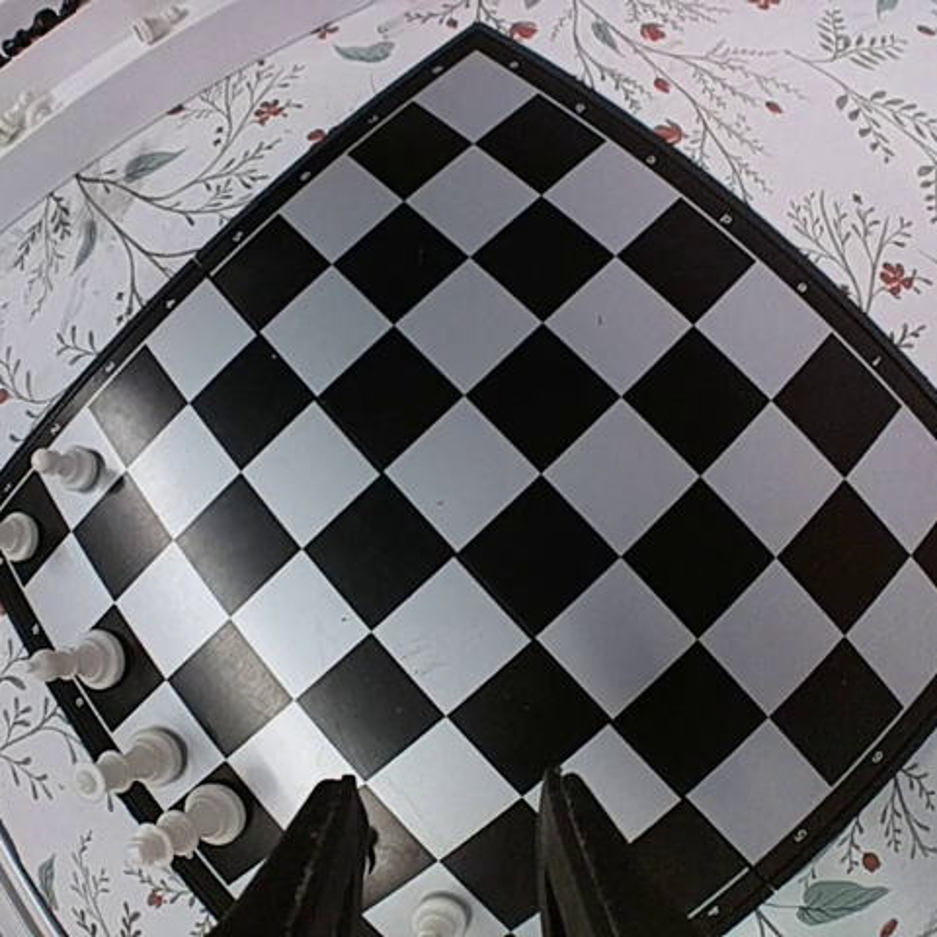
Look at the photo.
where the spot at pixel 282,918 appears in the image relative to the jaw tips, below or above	below
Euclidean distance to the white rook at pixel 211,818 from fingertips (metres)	0.11
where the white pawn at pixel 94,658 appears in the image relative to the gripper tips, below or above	above
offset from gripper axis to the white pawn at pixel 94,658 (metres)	0.11 left, then 0.05 down
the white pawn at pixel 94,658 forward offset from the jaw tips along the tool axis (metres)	0.08
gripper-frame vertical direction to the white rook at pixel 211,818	down
